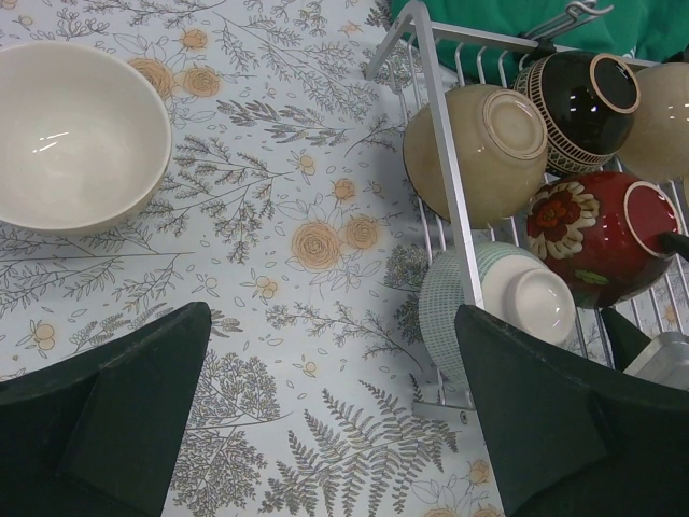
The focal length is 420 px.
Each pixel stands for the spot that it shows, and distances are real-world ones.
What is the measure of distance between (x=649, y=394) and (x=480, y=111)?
24.8cm

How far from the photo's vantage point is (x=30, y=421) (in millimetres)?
63

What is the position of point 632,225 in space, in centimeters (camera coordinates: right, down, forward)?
(20.9, -2.6, 29.4)

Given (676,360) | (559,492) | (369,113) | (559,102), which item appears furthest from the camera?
(369,113)

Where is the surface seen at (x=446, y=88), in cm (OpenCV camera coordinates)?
(10.8, -17.0, 41.0)

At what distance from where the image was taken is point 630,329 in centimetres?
32.2

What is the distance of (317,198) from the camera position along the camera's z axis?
1.123ft

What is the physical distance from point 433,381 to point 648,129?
0.29 meters

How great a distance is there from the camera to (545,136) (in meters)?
0.29

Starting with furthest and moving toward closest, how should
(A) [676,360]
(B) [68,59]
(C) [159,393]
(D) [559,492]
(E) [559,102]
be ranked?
(E) [559,102] → (B) [68,59] → (A) [676,360] → (C) [159,393] → (D) [559,492]

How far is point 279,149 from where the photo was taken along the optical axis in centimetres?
34.2

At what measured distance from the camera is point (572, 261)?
308 millimetres

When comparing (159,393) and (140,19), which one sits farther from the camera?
(140,19)

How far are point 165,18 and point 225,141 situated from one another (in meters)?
0.12

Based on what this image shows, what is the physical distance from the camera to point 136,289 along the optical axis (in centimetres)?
28.6

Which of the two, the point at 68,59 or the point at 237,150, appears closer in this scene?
the point at 68,59

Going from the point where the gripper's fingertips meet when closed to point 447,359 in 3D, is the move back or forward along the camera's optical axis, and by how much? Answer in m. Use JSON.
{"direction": "forward", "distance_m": 0.130}

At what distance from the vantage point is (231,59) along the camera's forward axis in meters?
0.35

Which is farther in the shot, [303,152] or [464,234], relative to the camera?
[303,152]

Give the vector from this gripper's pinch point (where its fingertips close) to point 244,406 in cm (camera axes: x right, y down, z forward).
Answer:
(-6.1, 8.1, 14.0)

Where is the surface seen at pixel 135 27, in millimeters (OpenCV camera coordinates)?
(-158, -185, 329)

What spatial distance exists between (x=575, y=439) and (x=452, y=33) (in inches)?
13.58

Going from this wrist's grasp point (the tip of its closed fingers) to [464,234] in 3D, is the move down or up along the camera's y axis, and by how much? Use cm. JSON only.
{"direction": "up", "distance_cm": 3.6}

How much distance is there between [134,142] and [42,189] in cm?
6.7

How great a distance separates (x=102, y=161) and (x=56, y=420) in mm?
276

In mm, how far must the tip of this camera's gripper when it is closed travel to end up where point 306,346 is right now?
170

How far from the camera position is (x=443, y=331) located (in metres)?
0.28
